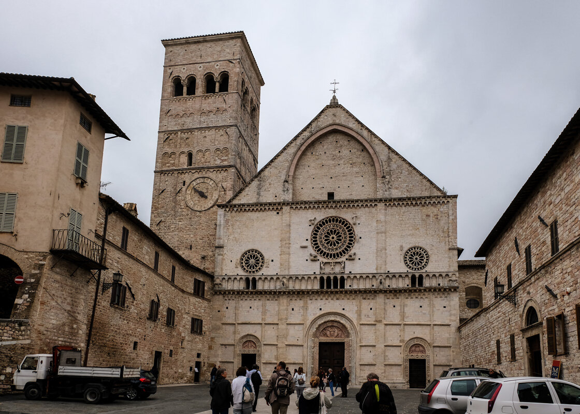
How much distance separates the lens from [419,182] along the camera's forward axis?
38.0 metres

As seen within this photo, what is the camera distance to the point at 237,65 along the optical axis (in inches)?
1827

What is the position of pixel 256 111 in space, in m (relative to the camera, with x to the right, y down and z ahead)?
(-3.02, -8.67, 52.22)

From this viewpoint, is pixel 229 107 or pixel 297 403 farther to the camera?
pixel 229 107

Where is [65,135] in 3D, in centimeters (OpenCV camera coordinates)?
(-873, -279, 2248)

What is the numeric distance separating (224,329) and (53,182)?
19.0 m

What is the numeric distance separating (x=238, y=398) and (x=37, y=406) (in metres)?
7.60

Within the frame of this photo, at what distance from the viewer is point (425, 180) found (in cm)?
3791

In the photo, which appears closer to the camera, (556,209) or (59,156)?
(556,209)

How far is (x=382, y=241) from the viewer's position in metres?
37.1

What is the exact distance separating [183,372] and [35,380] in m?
16.3

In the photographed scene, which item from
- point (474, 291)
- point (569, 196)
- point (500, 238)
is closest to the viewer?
point (569, 196)

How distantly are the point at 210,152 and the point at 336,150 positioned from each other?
9990 millimetres

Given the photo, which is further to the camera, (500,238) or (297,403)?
(500,238)

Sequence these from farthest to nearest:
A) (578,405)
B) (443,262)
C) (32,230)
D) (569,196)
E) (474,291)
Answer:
(474,291) > (443,262) > (32,230) > (569,196) > (578,405)

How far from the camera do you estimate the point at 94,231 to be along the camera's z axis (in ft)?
80.3

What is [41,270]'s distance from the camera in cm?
2064

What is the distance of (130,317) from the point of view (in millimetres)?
27547

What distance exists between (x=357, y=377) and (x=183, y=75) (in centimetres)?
2726

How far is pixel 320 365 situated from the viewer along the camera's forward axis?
1433 inches

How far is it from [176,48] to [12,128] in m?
27.7

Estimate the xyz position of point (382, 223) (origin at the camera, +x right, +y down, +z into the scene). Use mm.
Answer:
(6012, 1088, 37406)

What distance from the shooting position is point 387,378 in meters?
34.8
